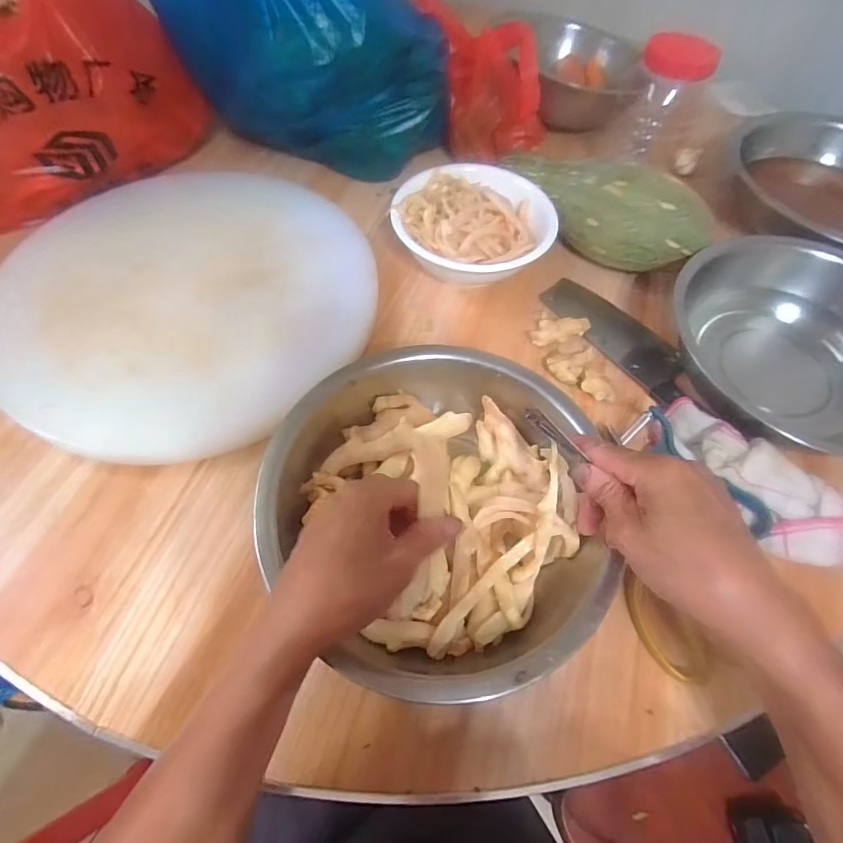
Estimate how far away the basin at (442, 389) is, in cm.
39.3
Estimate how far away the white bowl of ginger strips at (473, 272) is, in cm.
56.4
